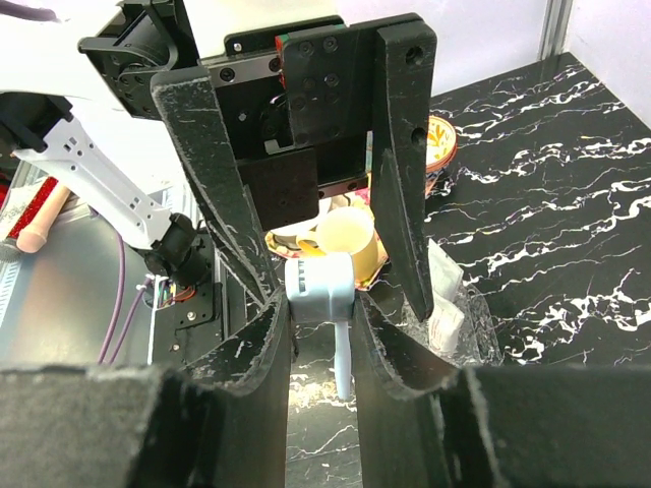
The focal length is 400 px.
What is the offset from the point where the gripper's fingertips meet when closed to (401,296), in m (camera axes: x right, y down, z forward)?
(0.107, 0.051, 0.437)

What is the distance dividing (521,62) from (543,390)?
957 millimetres

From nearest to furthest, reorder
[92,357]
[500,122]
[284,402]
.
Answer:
[284,402]
[92,357]
[500,122]

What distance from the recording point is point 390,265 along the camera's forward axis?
621 mm

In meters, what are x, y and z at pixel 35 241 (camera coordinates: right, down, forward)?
(-0.635, -0.015, 0.849)

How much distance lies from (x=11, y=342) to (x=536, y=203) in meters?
0.955

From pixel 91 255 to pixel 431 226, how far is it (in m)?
0.676

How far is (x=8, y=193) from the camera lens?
38.65 inches

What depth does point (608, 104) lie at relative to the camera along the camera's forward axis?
0.679m

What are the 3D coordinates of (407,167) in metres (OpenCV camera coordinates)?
(0.033, -0.034, 0.169)

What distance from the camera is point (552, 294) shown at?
53.2 cm

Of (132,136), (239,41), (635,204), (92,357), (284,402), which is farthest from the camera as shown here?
(132,136)

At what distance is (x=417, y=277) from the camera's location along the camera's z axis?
0.176m

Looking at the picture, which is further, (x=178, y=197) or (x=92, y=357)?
(x=178, y=197)

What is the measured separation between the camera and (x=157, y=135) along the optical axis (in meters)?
0.825

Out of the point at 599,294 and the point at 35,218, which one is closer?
the point at 599,294

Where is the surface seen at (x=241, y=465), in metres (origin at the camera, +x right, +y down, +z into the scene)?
(-0.014, 0.034, 0.062)

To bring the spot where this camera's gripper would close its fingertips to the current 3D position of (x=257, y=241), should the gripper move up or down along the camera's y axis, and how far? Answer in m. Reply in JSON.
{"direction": "up", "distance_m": 0.022}

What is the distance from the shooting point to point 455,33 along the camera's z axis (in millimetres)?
747

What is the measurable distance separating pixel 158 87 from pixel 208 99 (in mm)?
17

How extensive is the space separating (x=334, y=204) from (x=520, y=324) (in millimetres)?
334

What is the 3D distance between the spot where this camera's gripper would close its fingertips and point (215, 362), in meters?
0.072

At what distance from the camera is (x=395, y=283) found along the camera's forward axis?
1.969 ft

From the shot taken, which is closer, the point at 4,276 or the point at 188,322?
the point at 188,322

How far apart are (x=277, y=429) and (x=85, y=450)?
0.063m

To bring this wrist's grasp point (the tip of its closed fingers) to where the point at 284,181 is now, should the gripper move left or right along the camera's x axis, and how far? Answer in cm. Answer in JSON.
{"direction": "left", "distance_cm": 2.1}

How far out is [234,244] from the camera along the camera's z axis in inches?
6.49
